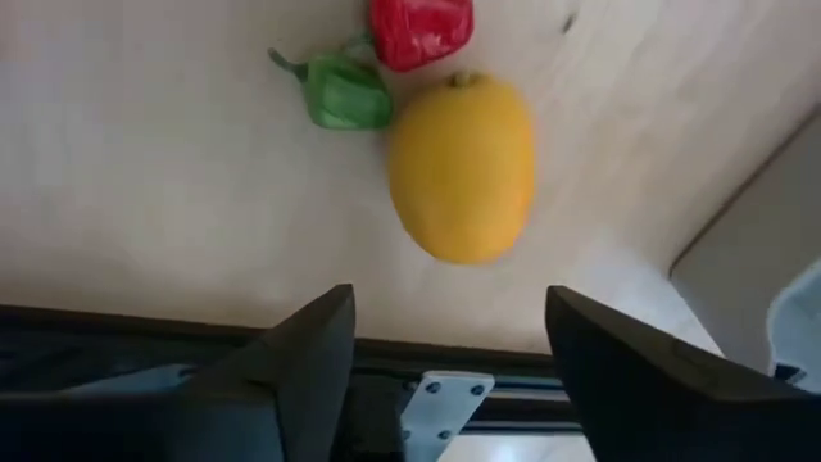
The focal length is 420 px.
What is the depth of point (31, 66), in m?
0.141
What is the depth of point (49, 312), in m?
0.203
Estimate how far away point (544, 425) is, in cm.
31.6
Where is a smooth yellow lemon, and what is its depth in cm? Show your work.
Position in the image: (459, 162)
Endpoints: (461, 73), (461, 262)
Size in the image = 262 - 73 = 189 px
True size ≈ 6.7 cm
Depth = focal length · true size / size in the image = 420 · 6.7 / 189 = 14.9 cm
